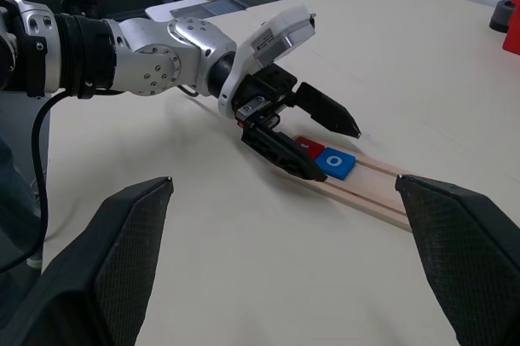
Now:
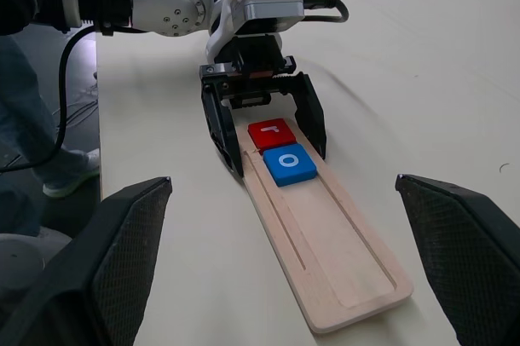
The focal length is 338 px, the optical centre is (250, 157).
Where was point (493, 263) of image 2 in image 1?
on the gripper
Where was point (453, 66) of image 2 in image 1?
[415, 119]
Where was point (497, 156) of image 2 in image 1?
hidden
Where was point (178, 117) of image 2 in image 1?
hidden
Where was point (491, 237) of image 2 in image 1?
on the gripper
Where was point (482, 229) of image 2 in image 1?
on the gripper
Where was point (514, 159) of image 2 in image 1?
hidden
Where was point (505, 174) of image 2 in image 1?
hidden
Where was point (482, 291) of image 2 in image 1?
on the gripper
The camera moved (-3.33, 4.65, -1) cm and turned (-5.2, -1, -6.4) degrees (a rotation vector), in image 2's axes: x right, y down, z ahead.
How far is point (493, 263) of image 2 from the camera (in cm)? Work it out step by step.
Same point in image 1: it moves with the camera, so can't triangulate
Depth ≈ 6.4 cm
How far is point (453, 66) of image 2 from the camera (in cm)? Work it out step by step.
Same point in image 1: (415, 119)
Lens distortion: small
Corrected for the turn = (415, 119) rotated by (5.2, 1, 6.4) degrees = (429, 107)
Shift in y = 107 - 66 = 41 px
Pixels from centre = 107 - 157 = -50 px
Depth = (focal length × move down - pixels from centre × move ahead) / shift = (338 × 4.65 - (-50) × (-1)) / 41 = (1571.7 - 50) / 41 = 1521.7 / 41 = 37.1 cm
